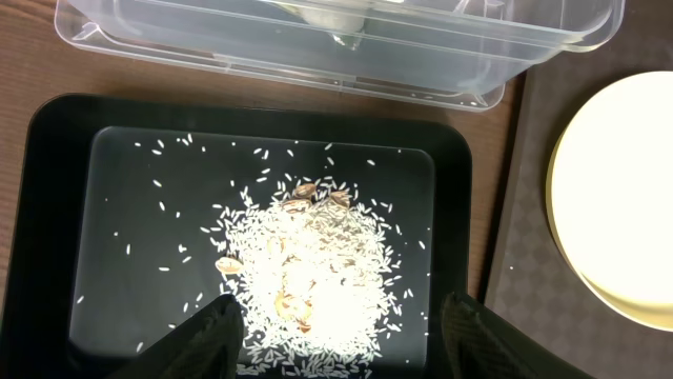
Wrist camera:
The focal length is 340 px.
### what correction lines the end effector up with the black tray at [38, 352]? horizontal and vertical
Reply in plain English.
0.187 m left and 0.111 m down to line up with the black tray at [38, 352].

### How far forward, along the gripper's axis, is the black tray at [38, 352] from the tips of the jaws? Reply in plain English.
0.074 m or so.

